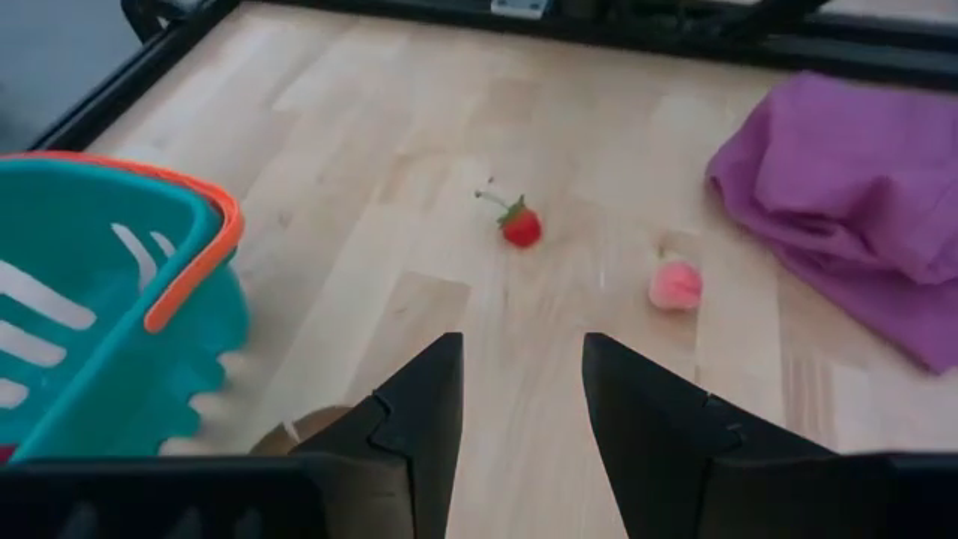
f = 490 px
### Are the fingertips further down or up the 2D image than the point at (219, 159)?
In the 2D image, the fingertips appear further down.

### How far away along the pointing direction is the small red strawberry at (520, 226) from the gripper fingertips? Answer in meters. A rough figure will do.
0.21 meters ahead.

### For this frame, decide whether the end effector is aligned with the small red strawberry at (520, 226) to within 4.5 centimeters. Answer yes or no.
Yes

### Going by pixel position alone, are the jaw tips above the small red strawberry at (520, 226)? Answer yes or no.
No.

